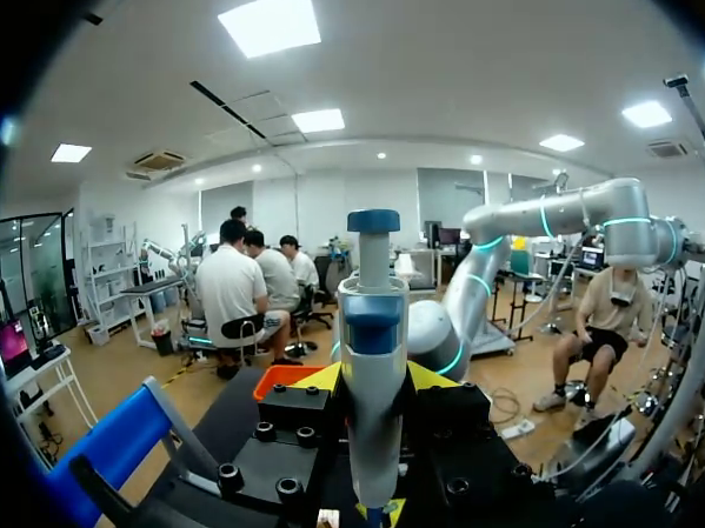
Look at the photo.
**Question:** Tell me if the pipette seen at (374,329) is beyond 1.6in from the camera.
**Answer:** Yes

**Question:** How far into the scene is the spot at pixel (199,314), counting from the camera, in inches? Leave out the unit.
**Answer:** 98.8

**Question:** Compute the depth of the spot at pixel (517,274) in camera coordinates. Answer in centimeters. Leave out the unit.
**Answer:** 215.0

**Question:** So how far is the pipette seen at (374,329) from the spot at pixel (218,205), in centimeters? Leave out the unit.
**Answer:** 638.6

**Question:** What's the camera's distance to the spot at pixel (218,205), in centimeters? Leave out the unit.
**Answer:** 535.5

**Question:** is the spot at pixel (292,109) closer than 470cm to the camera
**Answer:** Yes

